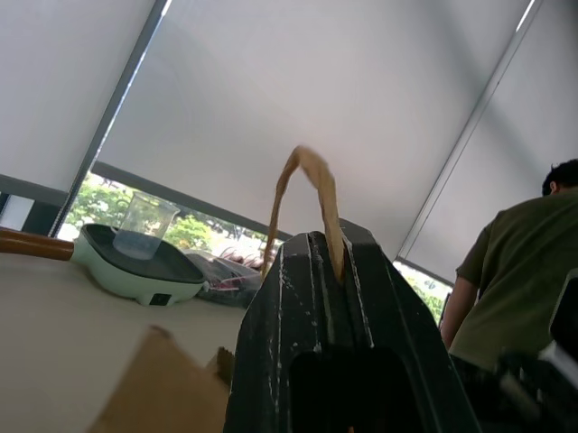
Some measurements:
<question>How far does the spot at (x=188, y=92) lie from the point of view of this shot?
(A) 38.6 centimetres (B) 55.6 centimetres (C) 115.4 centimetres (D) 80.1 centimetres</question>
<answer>(D) 80.1 centimetres</answer>
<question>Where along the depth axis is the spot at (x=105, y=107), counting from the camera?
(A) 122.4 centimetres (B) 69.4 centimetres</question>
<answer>(B) 69.4 centimetres</answer>
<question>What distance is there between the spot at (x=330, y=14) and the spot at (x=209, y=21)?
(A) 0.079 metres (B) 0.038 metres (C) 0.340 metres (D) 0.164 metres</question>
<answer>(C) 0.340 metres</answer>
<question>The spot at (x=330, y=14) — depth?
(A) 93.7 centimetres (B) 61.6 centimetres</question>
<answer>(A) 93.7 centimetres</answer>
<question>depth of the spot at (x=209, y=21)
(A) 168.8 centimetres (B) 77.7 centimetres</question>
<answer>(B) 77.7 centimetres</answer>
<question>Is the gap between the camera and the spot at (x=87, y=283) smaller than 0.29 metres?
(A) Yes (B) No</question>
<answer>(B) No</answer>
